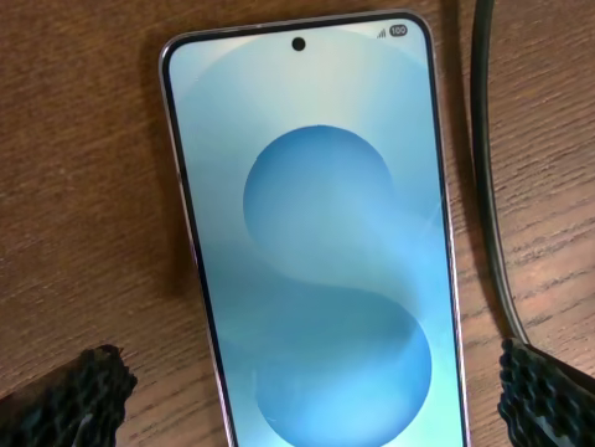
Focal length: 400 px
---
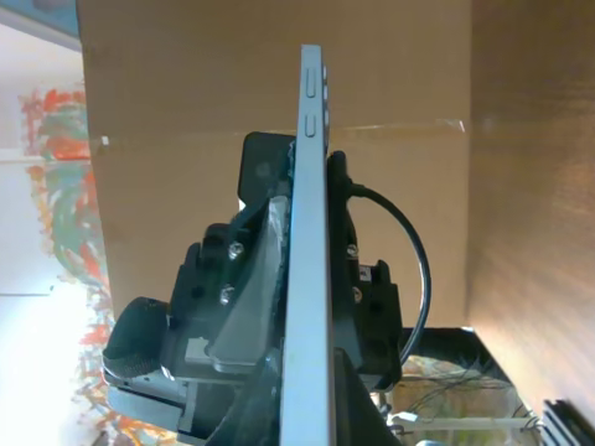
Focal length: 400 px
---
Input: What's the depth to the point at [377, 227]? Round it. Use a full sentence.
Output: The camera sees the point at [377, 227] at a depth of 77 cm.
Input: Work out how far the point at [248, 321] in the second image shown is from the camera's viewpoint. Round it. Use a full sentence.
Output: The depth of the point at [248, 321] in the second image shown is 14 cm.
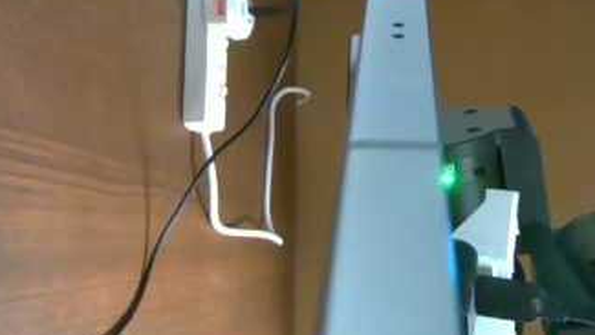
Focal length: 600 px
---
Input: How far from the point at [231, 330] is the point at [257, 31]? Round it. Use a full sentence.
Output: In the real scene, the point at [257, 31] and the point at [231, 330] are separated by 40 cm, point to point.
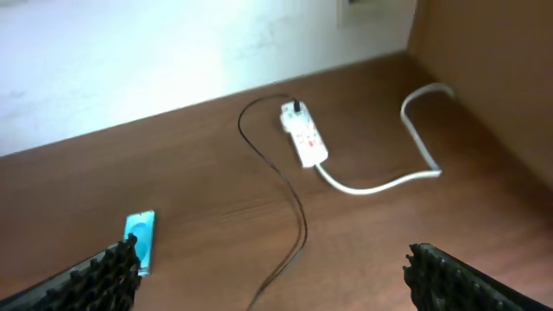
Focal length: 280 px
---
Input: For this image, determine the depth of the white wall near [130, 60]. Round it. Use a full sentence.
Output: In camera coordinates, the white wall near [130, 60] has a depth of 72 cm.
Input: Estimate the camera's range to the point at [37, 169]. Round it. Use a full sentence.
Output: The point at [37, 169] lies at roughly 80 cm from the camera.
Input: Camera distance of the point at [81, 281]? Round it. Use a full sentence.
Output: By my estimate, the point at [81, 281] is 7 cm from the camera.
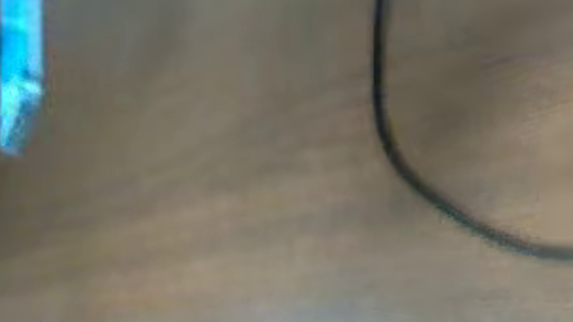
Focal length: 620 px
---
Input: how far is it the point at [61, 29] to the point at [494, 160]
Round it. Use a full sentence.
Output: The actual distance between the point at [61, 29] and the point at [494, 160] is close to 58 cm.
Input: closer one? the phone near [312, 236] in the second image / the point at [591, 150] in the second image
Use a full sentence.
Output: Out of the phone near [312, 236] in the second image and the point at [591, 150] in the second image, closest to the camera is the phone near [312, 236] in the second image.
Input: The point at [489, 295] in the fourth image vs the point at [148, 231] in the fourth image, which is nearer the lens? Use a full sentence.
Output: Checking the point at [489, 295] in the fourth image against the point at [148, 231] in the fourth image, the one with less depth is the point at [489, 295] in the fourth image.
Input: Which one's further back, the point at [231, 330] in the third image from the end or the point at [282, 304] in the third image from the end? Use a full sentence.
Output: In terms of distance to the camera, between the point at [231, 330] in the third image from the end and the point at [282, 304] in the third image from the end the larger belongs to the point at [282, 304] in the third image from the end.
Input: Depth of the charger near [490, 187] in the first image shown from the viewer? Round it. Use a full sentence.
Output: The distance from the camera to the charger near [490, 187] in the first image shown is 12 cm.
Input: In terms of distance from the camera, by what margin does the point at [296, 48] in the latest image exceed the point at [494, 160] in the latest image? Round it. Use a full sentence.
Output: The extra depth of the point at [296, 48] in the latest image over the point at [494, 160] in the latest image is 12 cm.
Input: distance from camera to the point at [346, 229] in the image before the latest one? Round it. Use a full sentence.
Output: Relative to the camera, the point at [346, 229] in the image before the latest one sits at a depth of 56 cm.
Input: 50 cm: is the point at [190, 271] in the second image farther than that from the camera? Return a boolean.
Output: False
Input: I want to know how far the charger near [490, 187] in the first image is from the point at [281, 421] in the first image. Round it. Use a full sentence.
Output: The charger near [490, 187] in the first image and the point at [281, 421] in the first image sit about 9 cm from each other.
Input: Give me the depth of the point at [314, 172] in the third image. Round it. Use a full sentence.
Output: In camera coordinates, the point at [314, 172] in the third image has a depth of 105 cm.
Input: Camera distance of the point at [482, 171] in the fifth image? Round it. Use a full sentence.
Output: In camera coordinates, the point at [482, 171] in the fifth image has a depth of 34 cm.
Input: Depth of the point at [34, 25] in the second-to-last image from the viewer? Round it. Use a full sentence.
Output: Looking through the camera, the point at [34, 25] in the second-to-last image is about 61 cm away.
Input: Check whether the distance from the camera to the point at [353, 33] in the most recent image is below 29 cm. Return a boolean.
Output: False
